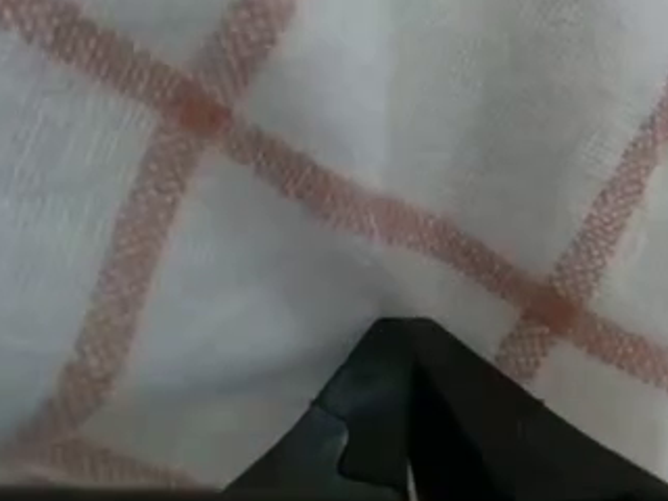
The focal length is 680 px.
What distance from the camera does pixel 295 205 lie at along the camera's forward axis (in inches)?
3.70

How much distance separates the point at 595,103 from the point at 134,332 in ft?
0.253

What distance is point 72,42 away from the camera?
0.256 feet

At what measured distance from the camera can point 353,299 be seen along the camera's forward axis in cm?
10.2

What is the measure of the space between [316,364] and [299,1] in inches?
2.02

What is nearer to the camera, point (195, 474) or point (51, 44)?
point (51, 44)

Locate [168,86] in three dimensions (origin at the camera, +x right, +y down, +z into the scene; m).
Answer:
(-0.020, -0.020, 0.084)

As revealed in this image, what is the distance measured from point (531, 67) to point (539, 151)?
0.013m

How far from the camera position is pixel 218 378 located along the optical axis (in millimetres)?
96

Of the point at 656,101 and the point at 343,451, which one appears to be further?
the point at 656,101

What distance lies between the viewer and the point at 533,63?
102 millimetres

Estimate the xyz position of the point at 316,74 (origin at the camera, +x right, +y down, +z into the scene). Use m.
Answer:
(-0.002, -0.023, 0.089)

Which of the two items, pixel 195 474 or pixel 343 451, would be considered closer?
pixel 343 451

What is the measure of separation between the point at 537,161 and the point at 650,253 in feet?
0.101

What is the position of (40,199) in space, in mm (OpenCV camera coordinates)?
(-35, -6, 80)

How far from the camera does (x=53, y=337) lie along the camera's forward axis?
3.27 inches

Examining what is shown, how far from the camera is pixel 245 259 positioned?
3.66 inches

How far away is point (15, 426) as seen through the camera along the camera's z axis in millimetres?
86

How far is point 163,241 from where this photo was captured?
0.287ft
